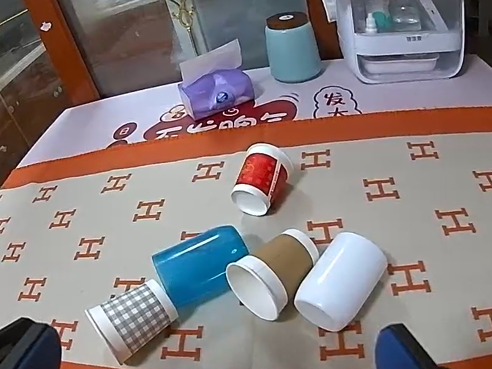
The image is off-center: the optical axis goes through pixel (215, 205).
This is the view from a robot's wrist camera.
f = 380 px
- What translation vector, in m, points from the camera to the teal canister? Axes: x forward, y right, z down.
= 0.677, 0.143, -0.350
